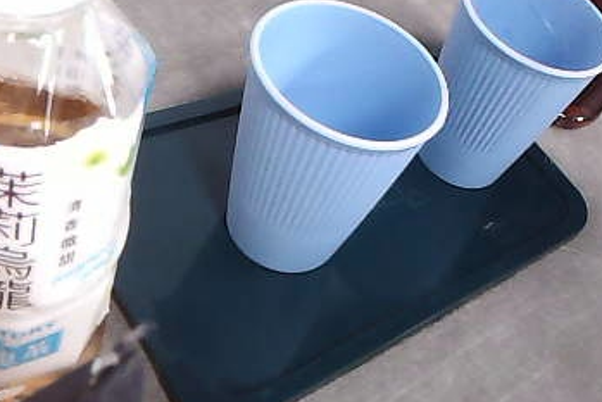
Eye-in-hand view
Q: If the end effector travels 20 centimetres straight along where it's pointed, does it stop short of the bottle near (x=2, y=75)?
A: No
Q: Which way and how far, horizontally and vertically, to line the fingers up with the bottle near (x=2, y=75)?
A: Left: 9.0 centimetres and up: 3.1 centimetres
Q: Is the tray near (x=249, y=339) less than 13 centimetres from where the fingers end?
A: No
